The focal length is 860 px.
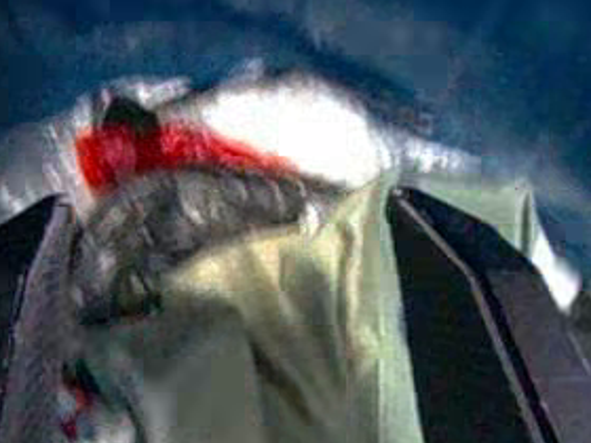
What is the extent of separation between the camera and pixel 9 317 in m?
0.083

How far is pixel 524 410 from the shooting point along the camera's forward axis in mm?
83

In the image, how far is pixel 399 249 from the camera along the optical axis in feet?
0.383

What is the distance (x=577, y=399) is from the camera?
0.084 meters

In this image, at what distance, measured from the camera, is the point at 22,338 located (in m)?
0.083

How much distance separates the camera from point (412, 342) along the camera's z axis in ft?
0.379

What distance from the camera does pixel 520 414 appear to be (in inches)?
3.26

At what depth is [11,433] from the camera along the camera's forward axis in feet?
0.251
